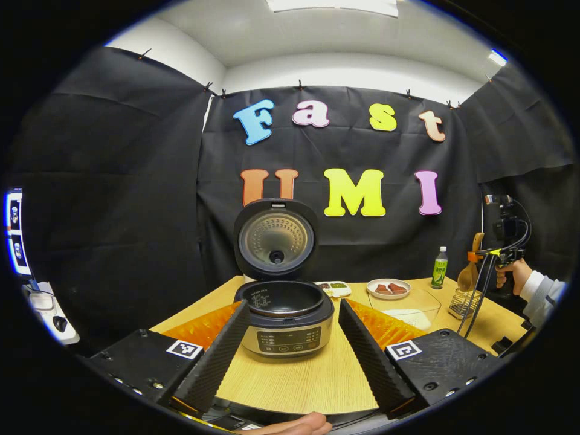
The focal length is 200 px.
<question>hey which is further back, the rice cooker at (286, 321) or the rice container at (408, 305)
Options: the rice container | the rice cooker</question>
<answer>the rice container</answer>
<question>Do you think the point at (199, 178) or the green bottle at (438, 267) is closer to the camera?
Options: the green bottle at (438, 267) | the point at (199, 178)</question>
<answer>the green bottle at (438, 267)</answer>
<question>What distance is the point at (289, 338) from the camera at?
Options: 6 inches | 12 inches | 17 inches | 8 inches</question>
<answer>12 inches</answer>
